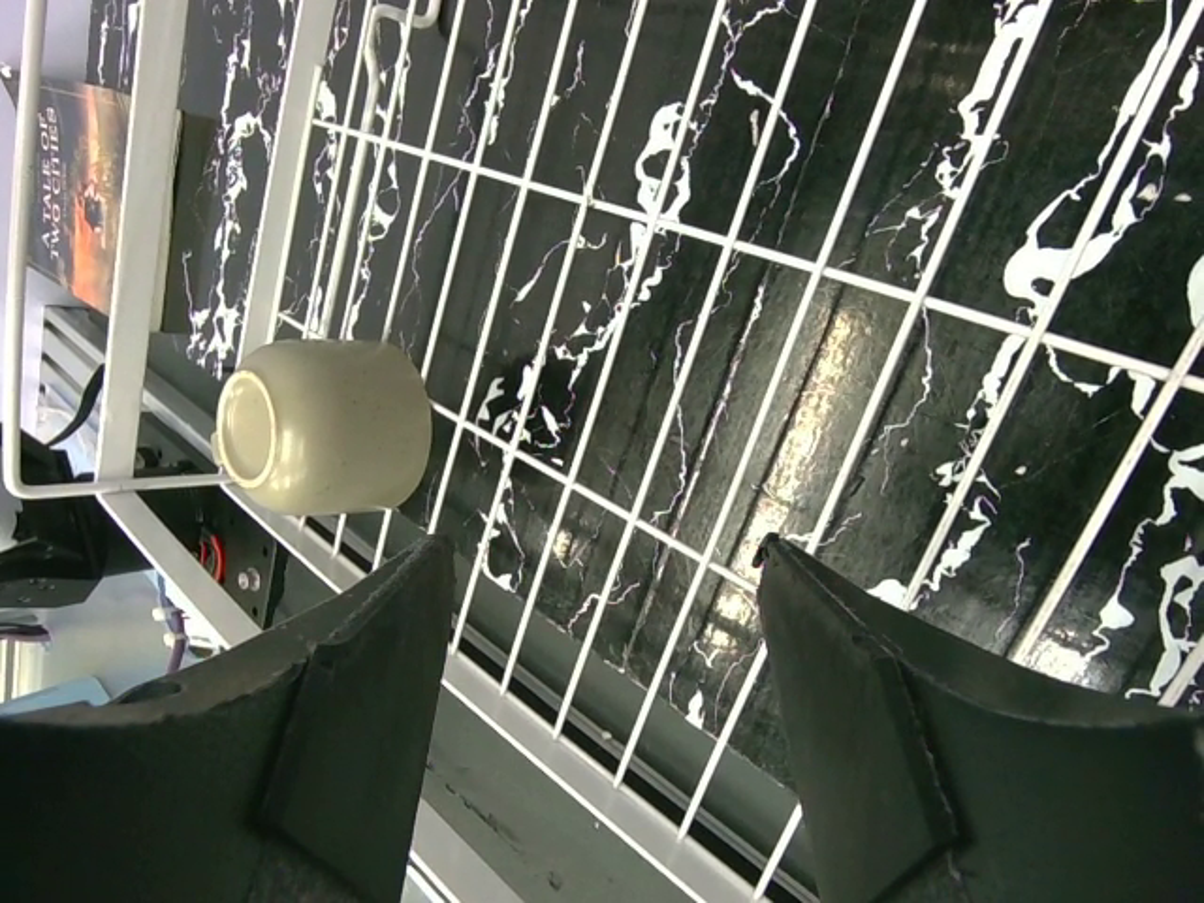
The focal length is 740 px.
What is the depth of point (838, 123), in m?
0.222
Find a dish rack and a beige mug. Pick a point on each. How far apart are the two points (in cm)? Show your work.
Dish rack: at (666, 841), depth ≈ 21.7 cm
Beige mug: at (324, 422), depth ≈ 24.0 cm
Difference across the image ≈ 16.7 cm
Depth difference = 24.0 - 21.7 = 2.3 cm
Distance = sqrt(difference across the image^2 + depth difference^2) = sqrt(16.7^2 + 2.3^2) = 16.9 cm
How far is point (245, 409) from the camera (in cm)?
24.7
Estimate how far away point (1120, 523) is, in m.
0.186
